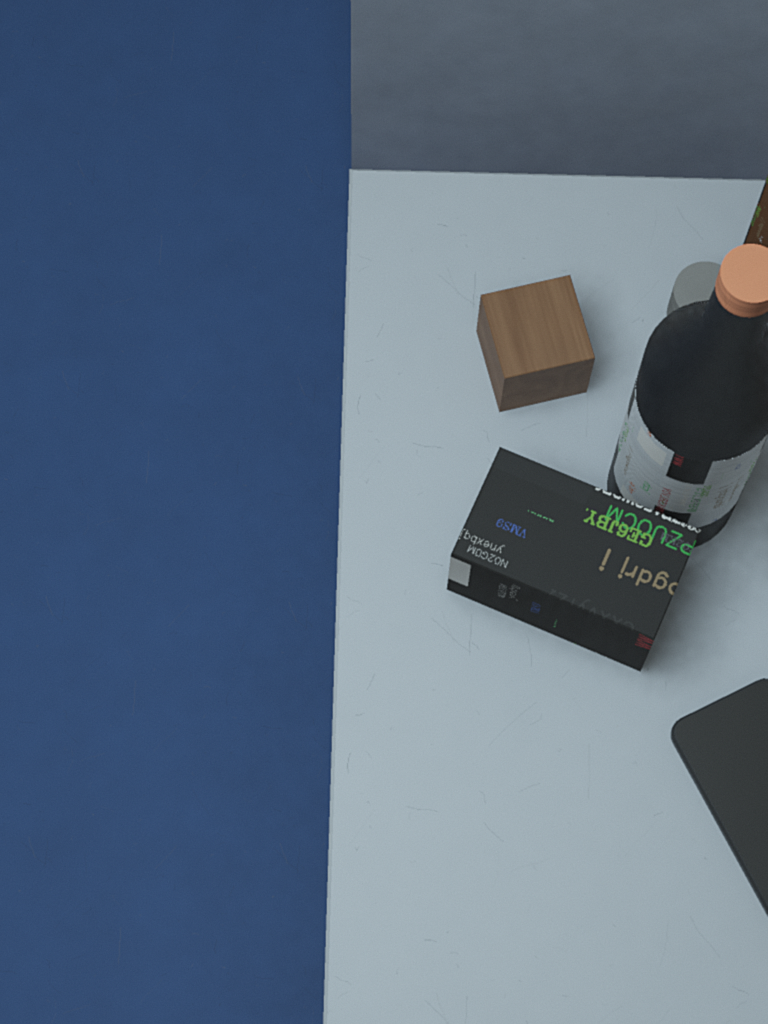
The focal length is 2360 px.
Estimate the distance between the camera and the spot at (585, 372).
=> Approximately 1.37 m
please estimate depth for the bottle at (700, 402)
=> Approximately 1.18 m
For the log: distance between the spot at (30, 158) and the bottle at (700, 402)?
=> Approximately 1.27 m
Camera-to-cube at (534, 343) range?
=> Approximately 1.36 m
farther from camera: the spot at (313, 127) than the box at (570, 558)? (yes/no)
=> Yes
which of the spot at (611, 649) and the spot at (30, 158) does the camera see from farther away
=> The spot at (30, 158)
